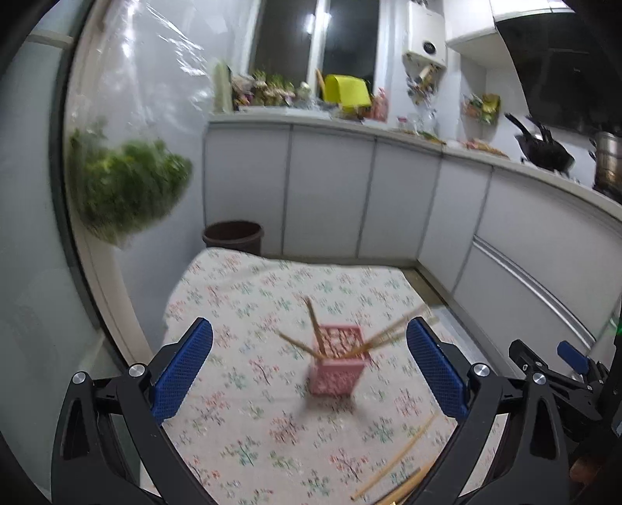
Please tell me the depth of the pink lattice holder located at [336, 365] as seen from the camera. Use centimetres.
29.3 centimeters

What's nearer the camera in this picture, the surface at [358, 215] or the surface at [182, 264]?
the surface at [182, 264]

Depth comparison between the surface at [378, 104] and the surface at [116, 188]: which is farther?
the surface at [378, 104]

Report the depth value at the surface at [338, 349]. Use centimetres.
32.4 centimeters

